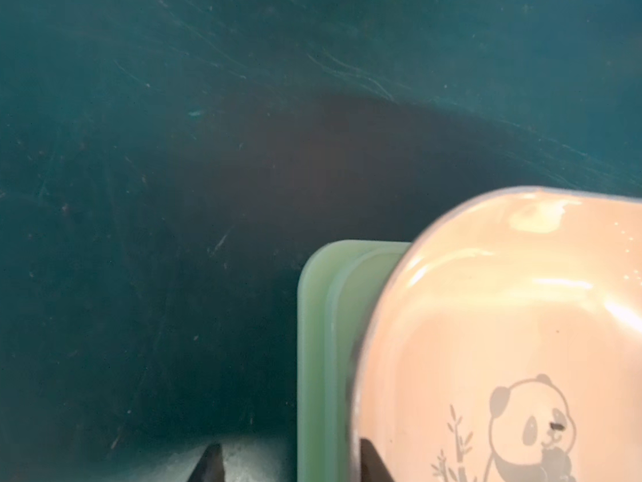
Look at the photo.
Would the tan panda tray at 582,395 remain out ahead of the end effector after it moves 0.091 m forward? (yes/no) no
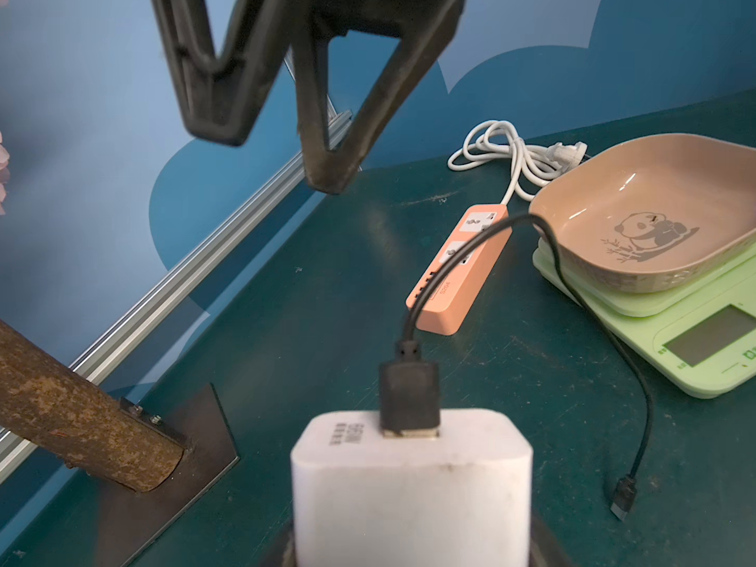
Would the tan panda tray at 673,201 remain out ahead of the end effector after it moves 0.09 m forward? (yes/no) yes
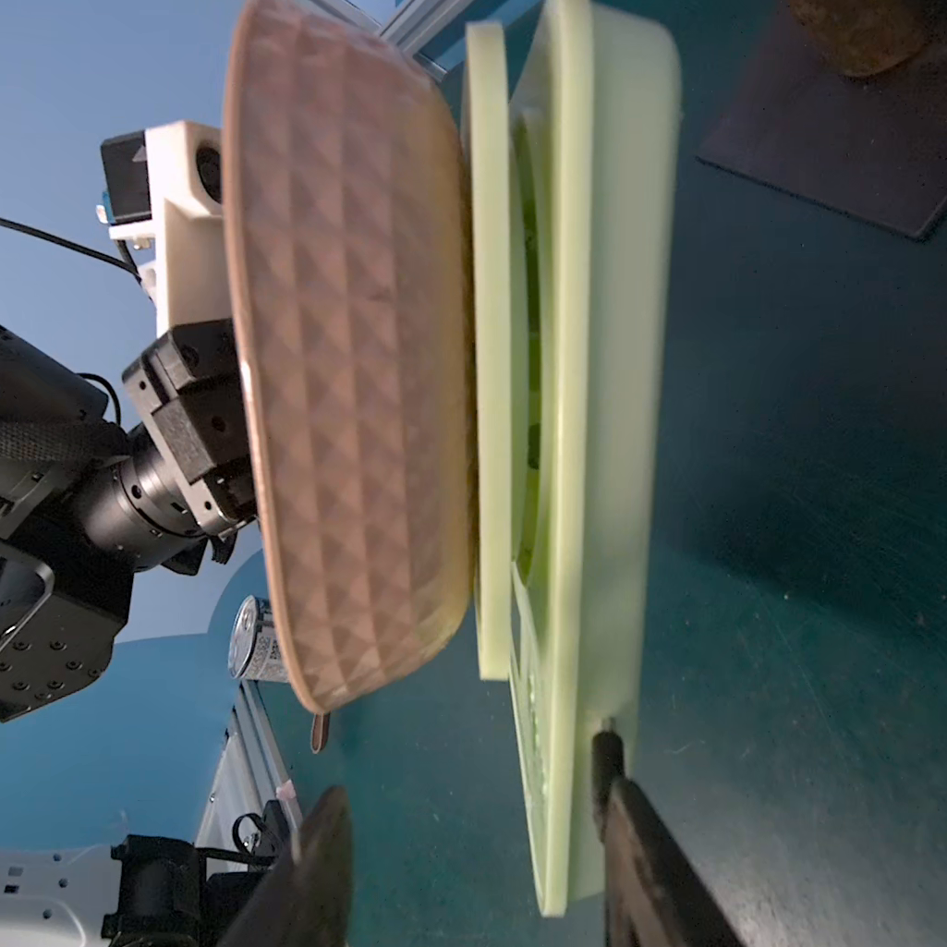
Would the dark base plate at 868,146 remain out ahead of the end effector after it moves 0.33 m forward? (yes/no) no
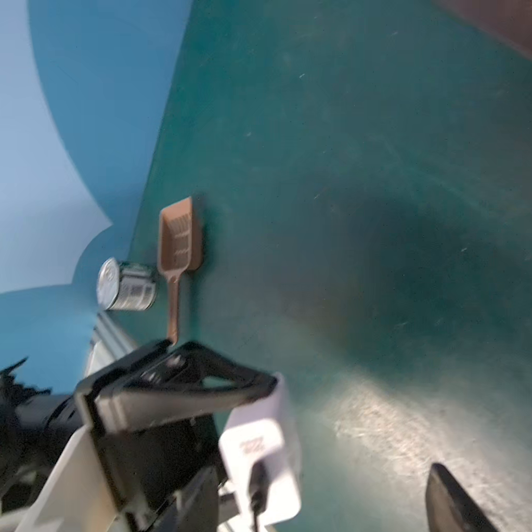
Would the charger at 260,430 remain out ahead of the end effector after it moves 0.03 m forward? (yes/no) yes
